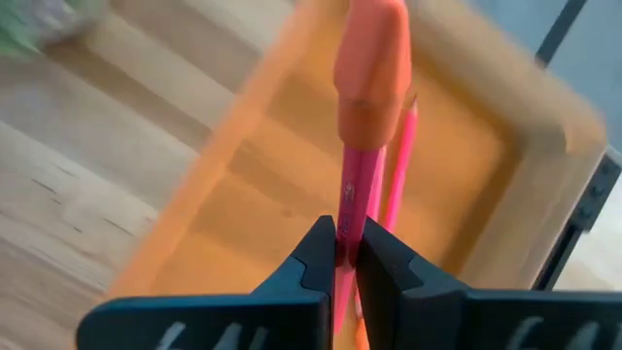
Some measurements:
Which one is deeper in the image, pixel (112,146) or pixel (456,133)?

pixel (456,133)

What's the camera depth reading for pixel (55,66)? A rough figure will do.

184 millimetres

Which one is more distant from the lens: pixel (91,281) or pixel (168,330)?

pixel (91,281)

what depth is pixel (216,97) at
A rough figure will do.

202 millimetres

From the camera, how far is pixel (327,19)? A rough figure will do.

213 millimetres

